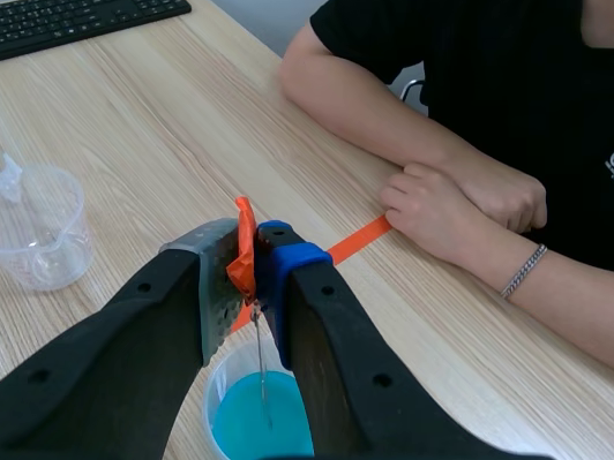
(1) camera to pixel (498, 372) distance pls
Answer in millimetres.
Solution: That's 422 millimetres.
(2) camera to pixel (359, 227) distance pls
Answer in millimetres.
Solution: That's 504 millimetres.
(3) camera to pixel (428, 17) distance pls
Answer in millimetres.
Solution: That's 500 millimetres.
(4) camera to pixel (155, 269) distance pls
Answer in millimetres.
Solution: That's 95 millimetres.
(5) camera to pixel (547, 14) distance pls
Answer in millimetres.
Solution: That's 439 millimetres.
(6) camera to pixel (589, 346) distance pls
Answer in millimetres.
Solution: That's 429 millimetres.
